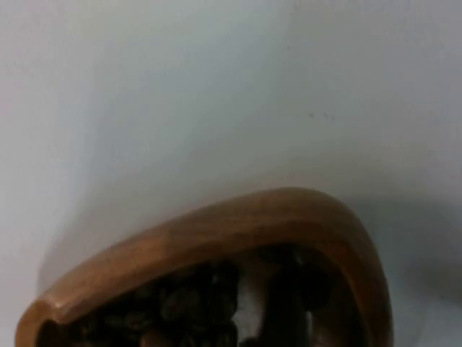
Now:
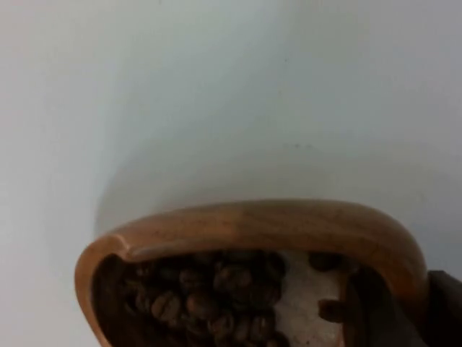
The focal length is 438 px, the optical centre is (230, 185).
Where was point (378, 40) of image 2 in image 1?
out of view
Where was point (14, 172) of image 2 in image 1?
out of view
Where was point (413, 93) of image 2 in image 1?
[454, 38]
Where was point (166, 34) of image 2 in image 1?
out of view
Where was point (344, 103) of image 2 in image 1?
[366, 53]
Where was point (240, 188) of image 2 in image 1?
[235, 166]
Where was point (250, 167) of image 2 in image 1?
[247, 140]
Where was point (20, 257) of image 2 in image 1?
out of view
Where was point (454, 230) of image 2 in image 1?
out of view
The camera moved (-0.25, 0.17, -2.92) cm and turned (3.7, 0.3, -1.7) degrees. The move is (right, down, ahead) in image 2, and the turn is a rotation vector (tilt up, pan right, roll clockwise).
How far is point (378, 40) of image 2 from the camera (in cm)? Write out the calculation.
In image 1: out of view, so can't triangulate
Depth ≈ 13.9 cm
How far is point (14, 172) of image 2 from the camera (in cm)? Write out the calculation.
In image 1: out of view, so can't triangulate
Depth ≈ 14.9 cm
